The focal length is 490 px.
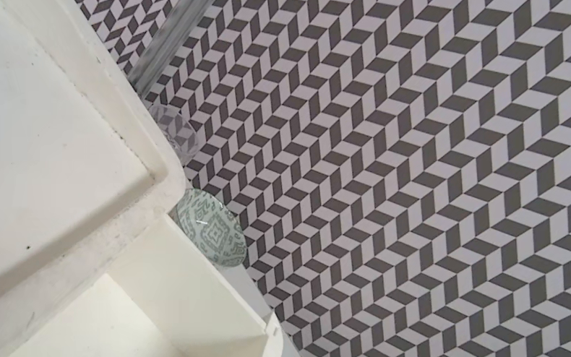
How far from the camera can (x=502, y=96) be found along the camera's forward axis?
637 mm

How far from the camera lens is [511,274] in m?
0.657

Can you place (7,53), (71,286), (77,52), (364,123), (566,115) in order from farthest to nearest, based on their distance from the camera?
(364,123)
(566,115)
(77,52)
(7,53)
(71,286)

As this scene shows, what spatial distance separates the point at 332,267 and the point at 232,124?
0.834 ft

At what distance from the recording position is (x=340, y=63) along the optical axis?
70.3 centimetres

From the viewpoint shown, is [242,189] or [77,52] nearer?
[77,52]

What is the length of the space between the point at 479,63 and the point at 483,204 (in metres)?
0.158

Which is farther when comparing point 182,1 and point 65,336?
point 182,1

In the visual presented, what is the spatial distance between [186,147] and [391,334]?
1.334 ft

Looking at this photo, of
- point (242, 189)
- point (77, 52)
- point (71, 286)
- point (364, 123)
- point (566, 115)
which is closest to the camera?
point (71, 286)

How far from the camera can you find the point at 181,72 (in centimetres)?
79.8

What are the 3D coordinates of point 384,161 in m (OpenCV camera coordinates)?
(0.124, -0.019, 0.696)

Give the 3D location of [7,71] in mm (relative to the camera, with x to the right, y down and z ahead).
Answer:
(-148, -54, 237)

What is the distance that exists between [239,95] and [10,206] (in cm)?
59.1

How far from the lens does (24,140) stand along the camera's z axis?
22.0cm

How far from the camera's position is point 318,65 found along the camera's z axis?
2.347ft

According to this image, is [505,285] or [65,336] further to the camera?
[505,285]

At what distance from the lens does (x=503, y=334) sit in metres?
0.668

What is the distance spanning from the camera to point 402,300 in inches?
27.91

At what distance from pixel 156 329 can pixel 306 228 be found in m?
0.446

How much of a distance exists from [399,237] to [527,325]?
0.171 metres

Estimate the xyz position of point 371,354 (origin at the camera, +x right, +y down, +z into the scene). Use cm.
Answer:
(11.5, 23.9, 73.3)

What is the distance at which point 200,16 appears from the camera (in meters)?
0.771
